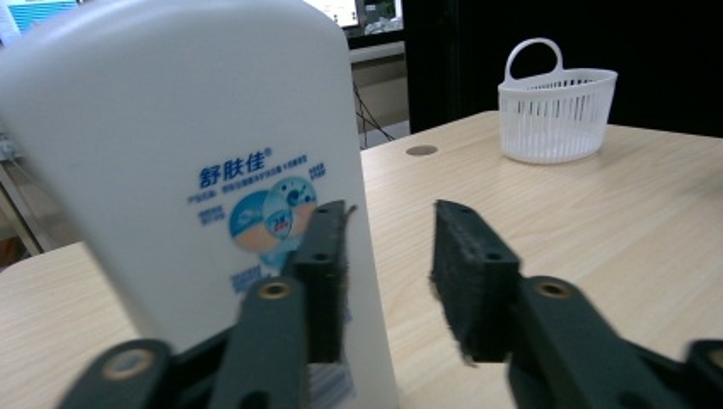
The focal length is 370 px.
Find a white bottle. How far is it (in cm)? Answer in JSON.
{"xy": [176, 99], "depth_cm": 9.0}
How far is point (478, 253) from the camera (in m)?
0.077
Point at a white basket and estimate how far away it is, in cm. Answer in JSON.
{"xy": [556, 103], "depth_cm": 41.2}
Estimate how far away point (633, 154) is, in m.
0.462
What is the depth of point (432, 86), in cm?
153.4
